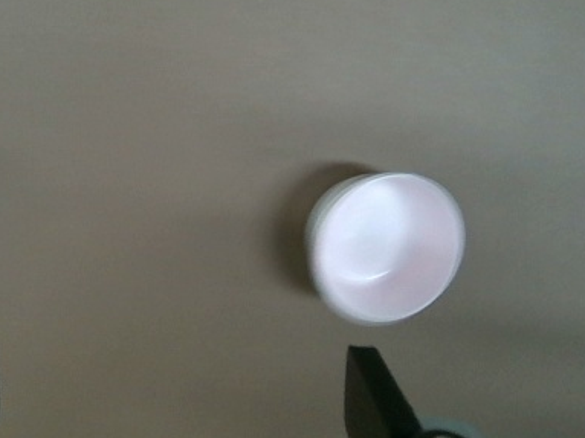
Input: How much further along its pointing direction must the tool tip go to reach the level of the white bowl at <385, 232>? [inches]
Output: Around 12.6 in to go.
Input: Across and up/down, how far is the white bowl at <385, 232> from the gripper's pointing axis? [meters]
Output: Aligning the claw with the white bowl at <385, 232> in the gripper's frame takes 0.154 m to the right and 0.030 m down.
